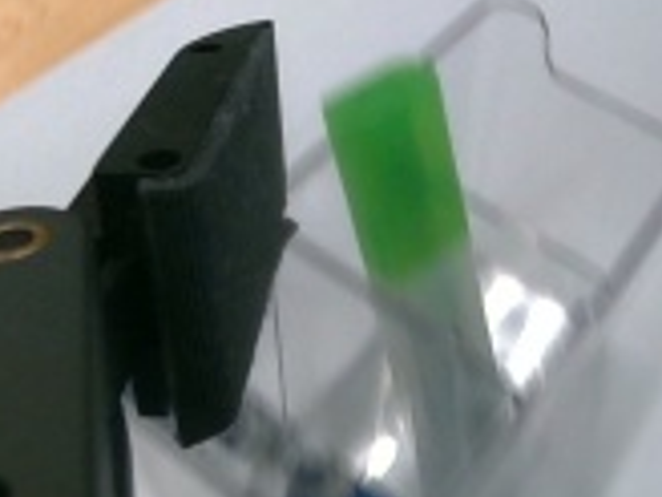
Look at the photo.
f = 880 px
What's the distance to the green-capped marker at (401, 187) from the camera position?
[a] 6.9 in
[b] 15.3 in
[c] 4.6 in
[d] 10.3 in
[a] 6.9 in
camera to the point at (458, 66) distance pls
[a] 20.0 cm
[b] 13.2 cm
[a] 20.0 cm
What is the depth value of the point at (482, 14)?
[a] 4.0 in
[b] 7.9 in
[b] 7.9 in
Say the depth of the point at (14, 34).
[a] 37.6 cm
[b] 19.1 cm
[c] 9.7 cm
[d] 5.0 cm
[a] 37.6 cm
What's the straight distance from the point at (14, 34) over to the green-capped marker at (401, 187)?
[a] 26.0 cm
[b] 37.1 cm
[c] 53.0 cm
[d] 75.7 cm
[a] 26.0 cm
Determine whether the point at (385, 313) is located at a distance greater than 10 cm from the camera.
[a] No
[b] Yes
[b] Yes
